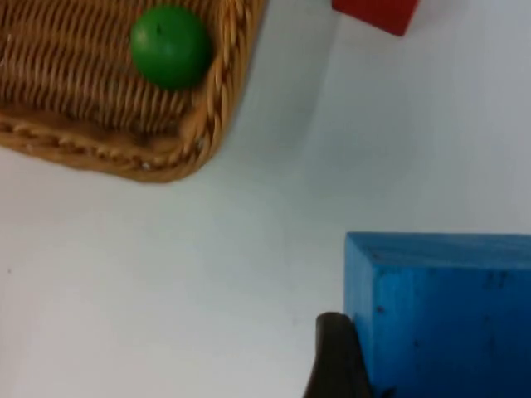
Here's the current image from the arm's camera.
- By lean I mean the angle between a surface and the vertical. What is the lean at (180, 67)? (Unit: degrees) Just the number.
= 34
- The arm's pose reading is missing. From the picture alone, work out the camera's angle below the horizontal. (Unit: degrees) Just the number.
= 78
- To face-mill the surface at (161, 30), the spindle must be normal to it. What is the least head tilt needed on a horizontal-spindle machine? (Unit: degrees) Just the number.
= 81
